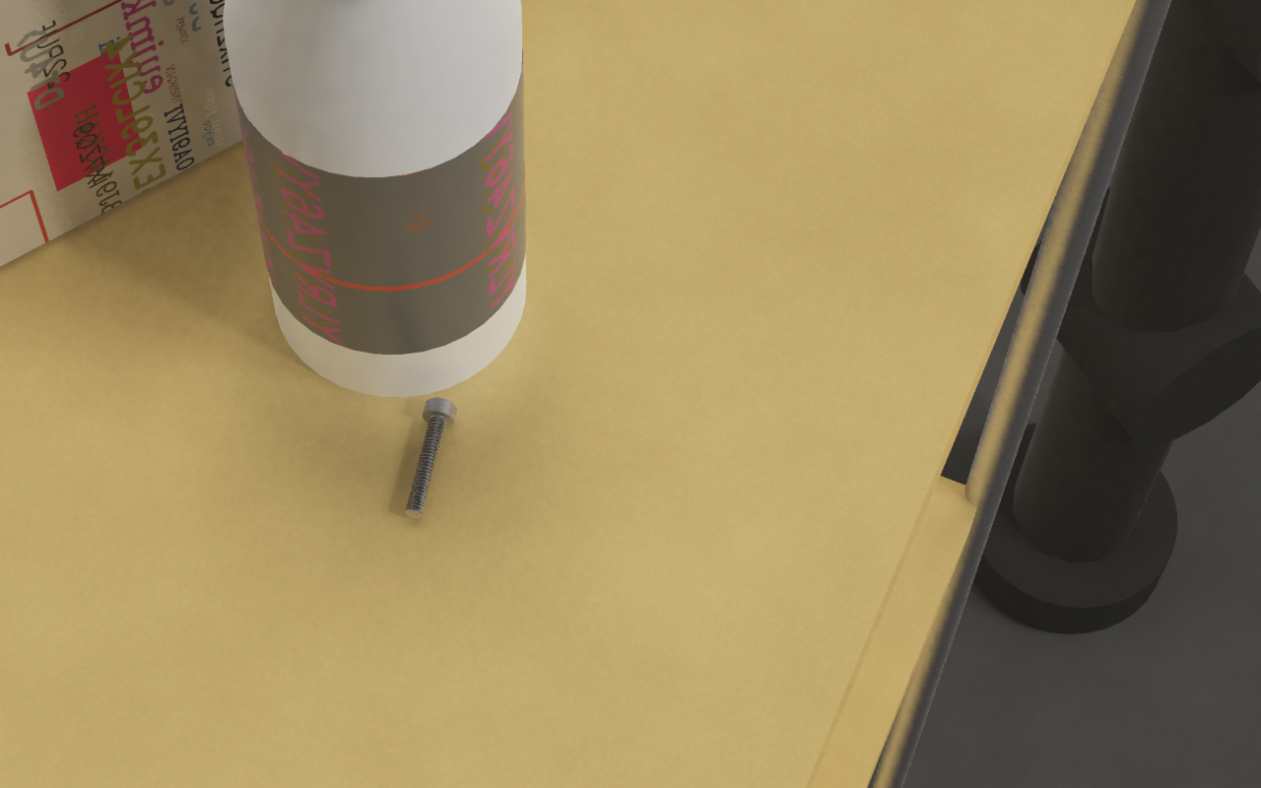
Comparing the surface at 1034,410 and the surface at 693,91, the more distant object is the surface at 1034,410.
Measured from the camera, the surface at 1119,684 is 1.057 m away.
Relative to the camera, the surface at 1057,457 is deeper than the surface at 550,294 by 0.534 m.
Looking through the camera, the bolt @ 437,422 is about 0.435 m away.
